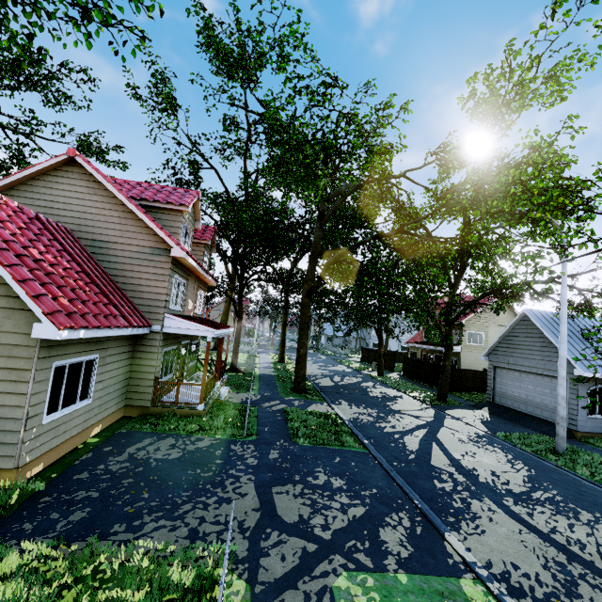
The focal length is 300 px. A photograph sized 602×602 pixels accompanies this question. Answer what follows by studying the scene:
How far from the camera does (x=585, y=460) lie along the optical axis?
11.9 m

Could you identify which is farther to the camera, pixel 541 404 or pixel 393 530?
pixel 541 404

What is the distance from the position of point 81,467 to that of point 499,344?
2267cm

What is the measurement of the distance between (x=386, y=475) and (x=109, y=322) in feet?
30.2

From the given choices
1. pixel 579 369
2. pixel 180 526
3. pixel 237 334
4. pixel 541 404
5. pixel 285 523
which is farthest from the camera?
pixel 237 334

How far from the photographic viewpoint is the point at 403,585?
4.92 m

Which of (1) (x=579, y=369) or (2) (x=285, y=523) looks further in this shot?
(1) (x=579, y=369)

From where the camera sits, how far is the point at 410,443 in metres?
12.0

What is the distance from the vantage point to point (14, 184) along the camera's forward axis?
11172mm

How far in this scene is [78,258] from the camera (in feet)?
32.2

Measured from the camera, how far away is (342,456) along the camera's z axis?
984 cm

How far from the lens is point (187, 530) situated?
5.50m

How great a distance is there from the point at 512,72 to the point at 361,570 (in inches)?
642

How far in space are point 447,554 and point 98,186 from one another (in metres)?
15.3

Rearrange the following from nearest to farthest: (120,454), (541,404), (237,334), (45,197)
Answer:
(120,454), (45,197), (541,404), (237,334)

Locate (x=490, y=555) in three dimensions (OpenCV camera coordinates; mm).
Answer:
(3771, 5062, 5988)

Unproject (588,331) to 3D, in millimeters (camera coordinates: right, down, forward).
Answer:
(16647, 1771, 17438)

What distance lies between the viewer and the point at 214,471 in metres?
7.77

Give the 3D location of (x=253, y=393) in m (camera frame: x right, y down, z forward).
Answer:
(-2.71, 5.29, 17.17)

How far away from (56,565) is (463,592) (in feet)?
20.9

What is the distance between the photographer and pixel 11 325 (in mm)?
6383

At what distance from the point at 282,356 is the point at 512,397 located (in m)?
21.5
